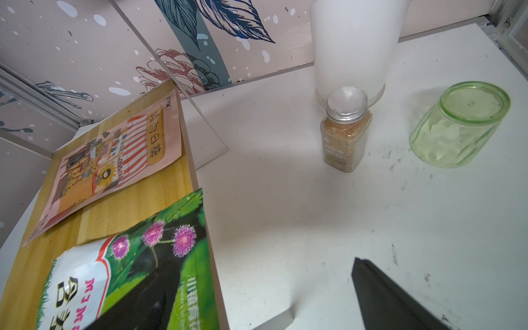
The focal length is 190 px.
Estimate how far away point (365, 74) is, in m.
0.260
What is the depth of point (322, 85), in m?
0.304
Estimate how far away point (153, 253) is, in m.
0.127
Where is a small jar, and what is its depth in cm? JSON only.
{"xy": [345, 123], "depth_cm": 20.6}
